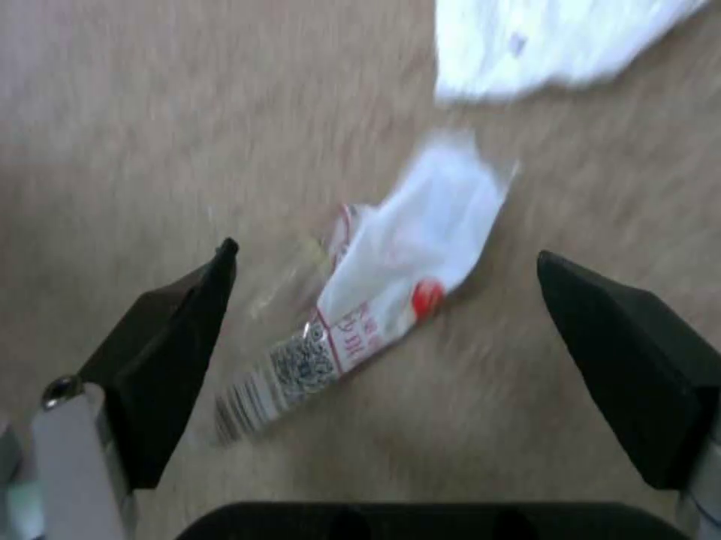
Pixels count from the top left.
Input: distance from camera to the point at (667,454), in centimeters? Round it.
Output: Roughly 8 centimeters from the viewpoint.
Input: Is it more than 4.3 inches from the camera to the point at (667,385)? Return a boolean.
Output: false
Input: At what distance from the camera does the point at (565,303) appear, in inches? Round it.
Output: Looks like 4 inches.
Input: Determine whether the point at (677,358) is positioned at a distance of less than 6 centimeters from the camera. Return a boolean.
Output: false
